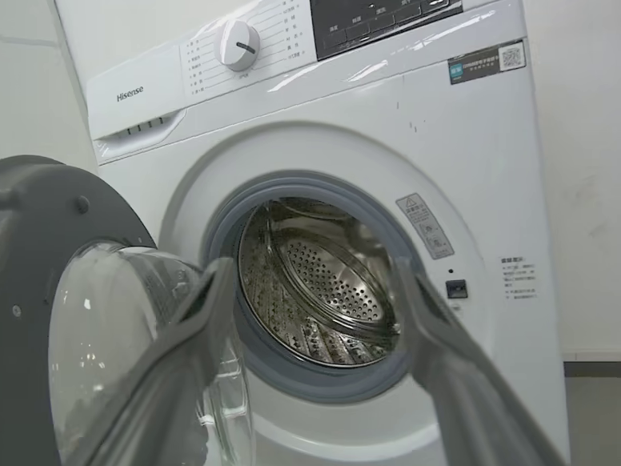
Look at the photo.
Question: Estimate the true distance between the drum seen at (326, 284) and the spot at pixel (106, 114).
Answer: 58.4 centimetres

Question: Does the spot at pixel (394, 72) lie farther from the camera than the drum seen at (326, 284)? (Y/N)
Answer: N

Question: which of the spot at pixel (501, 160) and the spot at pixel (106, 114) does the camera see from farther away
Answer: The spot at pixel (106, 114)

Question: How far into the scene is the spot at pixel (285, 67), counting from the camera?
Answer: 46.8 centimetres

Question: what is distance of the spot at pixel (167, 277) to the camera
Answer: 37.6 centimetres

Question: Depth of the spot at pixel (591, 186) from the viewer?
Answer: 88.0 centimetres

